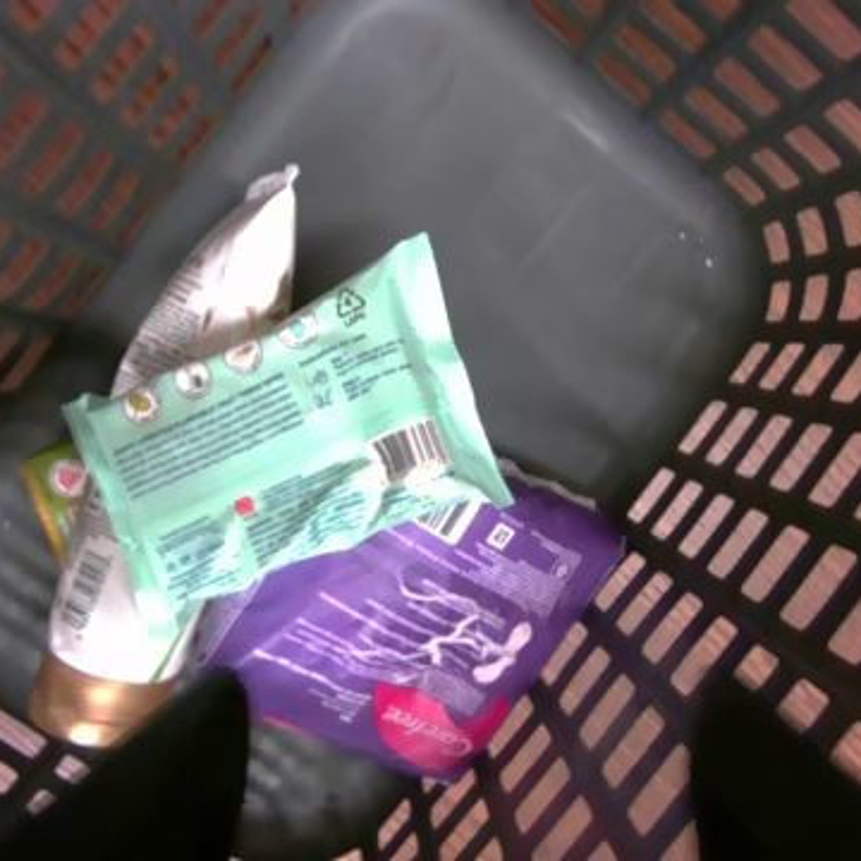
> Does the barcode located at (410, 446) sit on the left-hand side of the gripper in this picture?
yes
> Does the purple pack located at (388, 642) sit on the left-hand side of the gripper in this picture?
yes
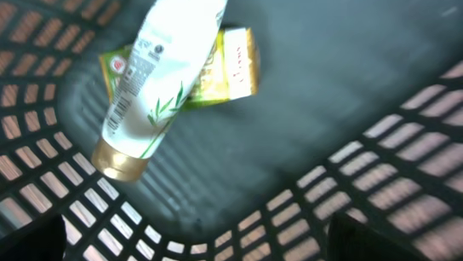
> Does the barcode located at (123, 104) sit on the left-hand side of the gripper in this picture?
yes
